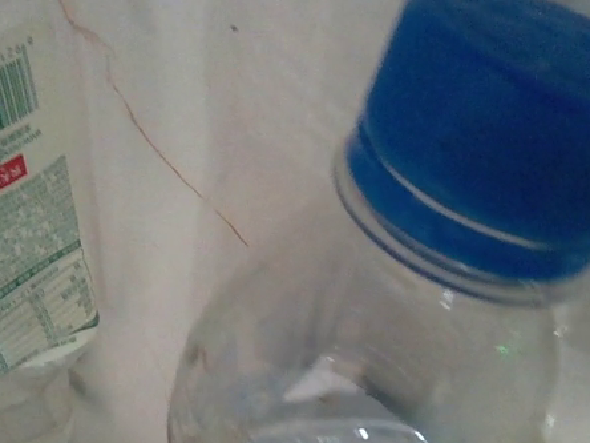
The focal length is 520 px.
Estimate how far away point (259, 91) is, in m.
0.105
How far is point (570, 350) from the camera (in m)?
0.101
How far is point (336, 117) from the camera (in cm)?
9.9
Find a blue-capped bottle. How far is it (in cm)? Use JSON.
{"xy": [419, 321], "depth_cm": 10.9}
